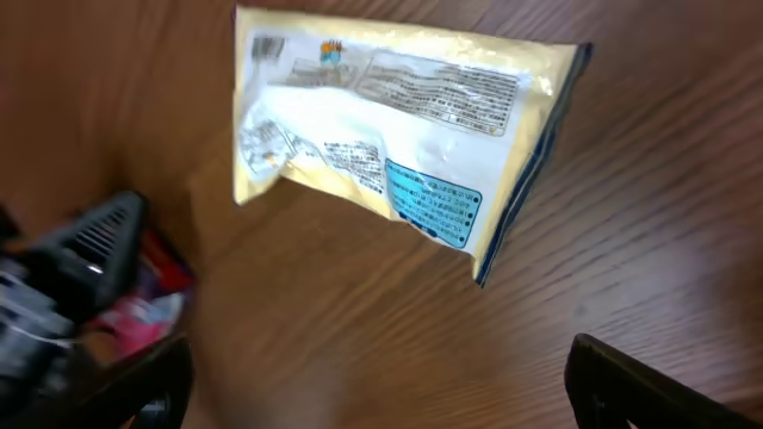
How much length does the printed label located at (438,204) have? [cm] 5.2
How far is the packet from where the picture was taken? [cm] 21.5
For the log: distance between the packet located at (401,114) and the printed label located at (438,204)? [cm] 5.4
